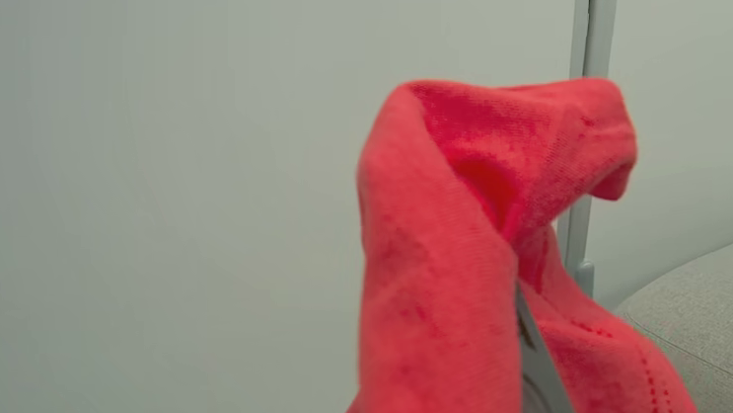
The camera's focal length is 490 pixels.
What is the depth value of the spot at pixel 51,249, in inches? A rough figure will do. 20 inches
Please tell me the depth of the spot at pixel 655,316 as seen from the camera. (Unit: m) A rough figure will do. 0.48 metres
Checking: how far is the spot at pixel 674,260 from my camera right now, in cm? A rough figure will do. 94 centimetres
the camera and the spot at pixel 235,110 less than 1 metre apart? yes
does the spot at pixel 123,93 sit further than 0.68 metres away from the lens no
